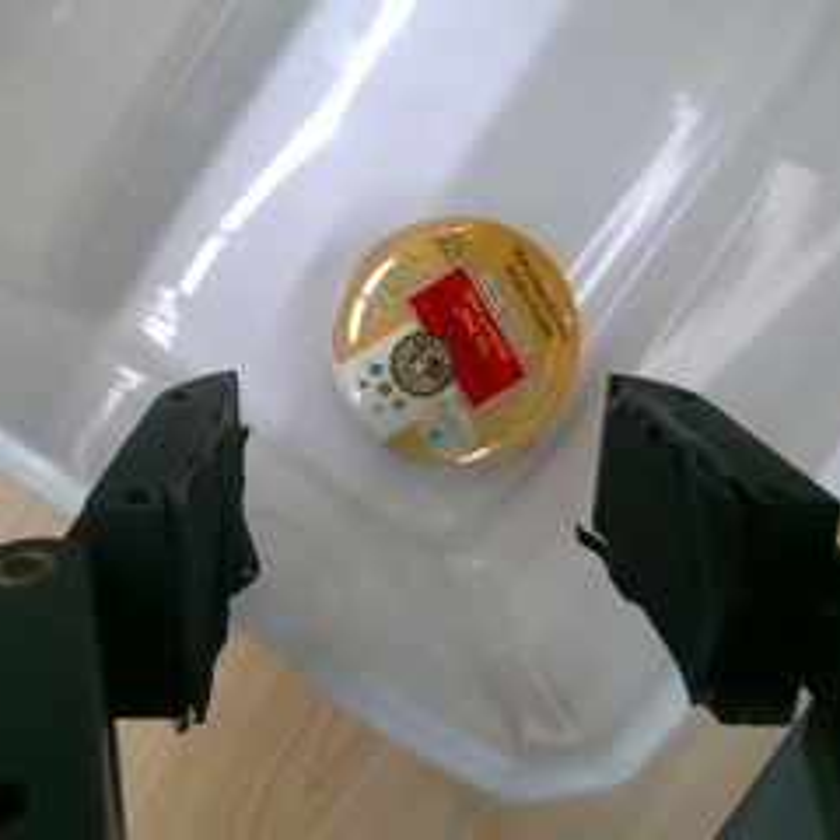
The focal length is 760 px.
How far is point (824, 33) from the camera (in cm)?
23.0
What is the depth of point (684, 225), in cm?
23.5
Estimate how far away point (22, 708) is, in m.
0.055
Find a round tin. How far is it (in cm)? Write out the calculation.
Pixel: (456, 341)
Endpoints: (334, 339), (579, 339)
Size in the image = 579 − 334 = 245 px
Actual size ≈ 6.9 cm
Distance from the camera = focal length × actual size ÷ size in the image = 760 × 6.9 ÷ 245 = 21.4 cm
